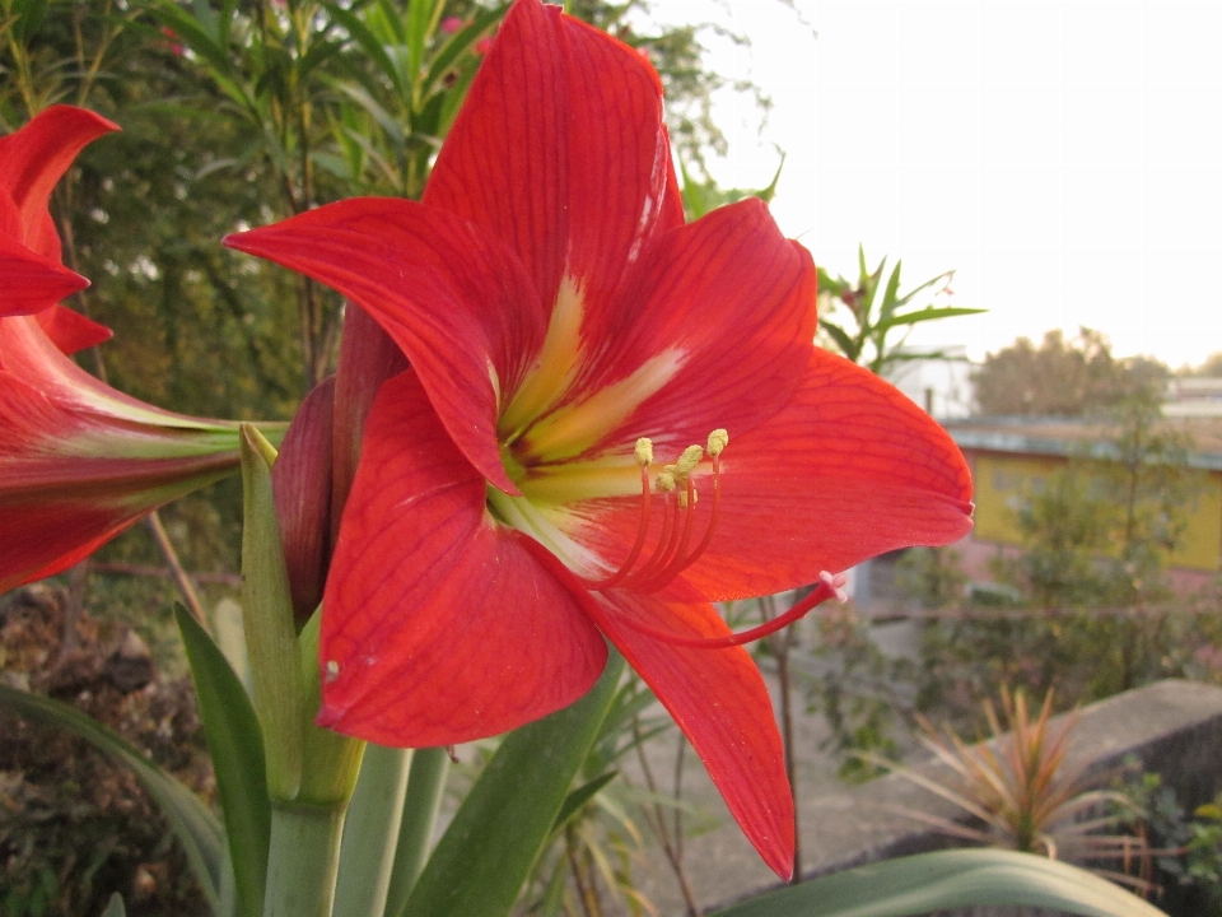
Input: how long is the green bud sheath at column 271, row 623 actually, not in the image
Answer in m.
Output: 0.070
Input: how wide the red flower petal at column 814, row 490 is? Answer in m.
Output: 0.052
